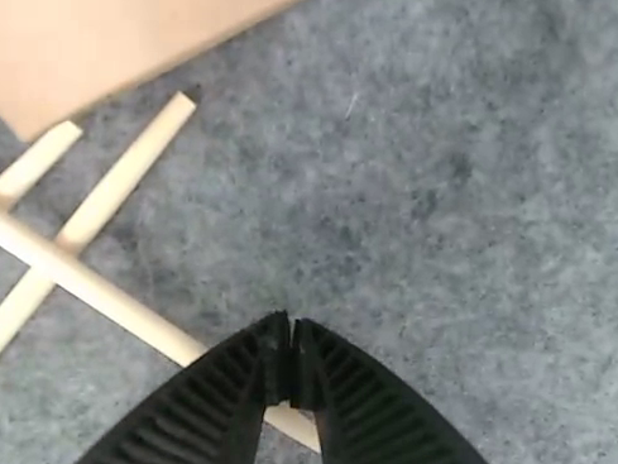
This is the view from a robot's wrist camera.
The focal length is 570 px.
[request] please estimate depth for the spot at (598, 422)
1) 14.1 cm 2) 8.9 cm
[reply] 1
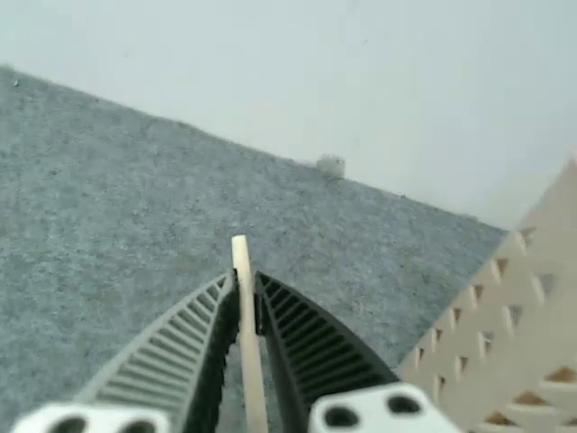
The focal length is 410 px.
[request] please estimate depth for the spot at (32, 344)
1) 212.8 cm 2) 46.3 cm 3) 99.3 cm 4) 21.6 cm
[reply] 4
